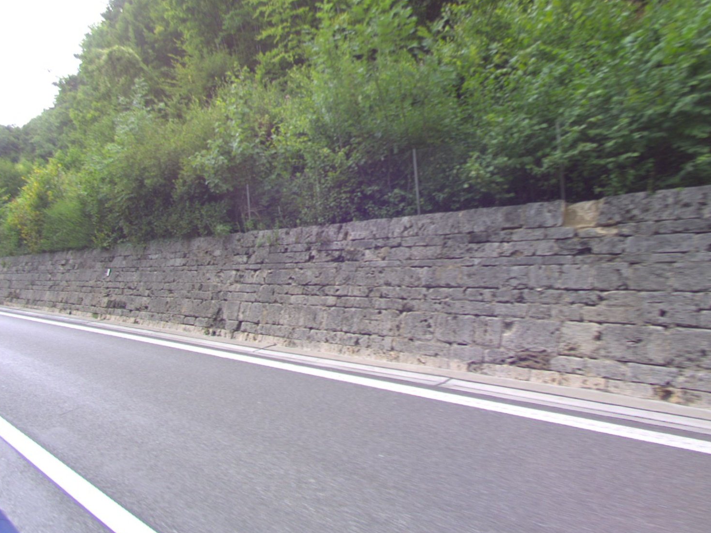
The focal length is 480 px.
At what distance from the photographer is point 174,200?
44.4 ft

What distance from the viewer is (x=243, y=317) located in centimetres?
993

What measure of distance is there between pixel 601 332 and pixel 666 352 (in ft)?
2.14

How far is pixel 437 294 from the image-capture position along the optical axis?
704 centimetres

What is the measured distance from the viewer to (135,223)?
561 inches

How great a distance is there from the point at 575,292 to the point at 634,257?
75cm

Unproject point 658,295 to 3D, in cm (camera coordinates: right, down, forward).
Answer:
(329, 30, 521)

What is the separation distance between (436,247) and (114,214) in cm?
1235

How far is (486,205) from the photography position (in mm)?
7636

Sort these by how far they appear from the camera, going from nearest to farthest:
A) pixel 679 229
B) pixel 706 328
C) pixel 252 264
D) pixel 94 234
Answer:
pixel 706 328 < pixel 679 229 < pixel 252 264 < pixel 94 234

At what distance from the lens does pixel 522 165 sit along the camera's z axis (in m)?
6.85

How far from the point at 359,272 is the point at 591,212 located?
3707 mm

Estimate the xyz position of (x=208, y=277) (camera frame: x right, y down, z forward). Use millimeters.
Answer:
(-3455, 247, 11291)

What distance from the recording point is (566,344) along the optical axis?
5.76m

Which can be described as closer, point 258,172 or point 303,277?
point 303,277

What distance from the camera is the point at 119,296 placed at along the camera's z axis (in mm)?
14170

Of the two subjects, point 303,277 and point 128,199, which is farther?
point 128,199

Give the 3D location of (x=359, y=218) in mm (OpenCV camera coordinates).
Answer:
(73, -882, 9086)

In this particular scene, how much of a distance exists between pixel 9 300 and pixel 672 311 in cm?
2506

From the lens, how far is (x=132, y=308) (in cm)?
1346

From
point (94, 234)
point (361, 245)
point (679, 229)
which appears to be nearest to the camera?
point (679, 229)

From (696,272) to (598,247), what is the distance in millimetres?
1000

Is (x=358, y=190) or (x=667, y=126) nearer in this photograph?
(x=667, y=126)
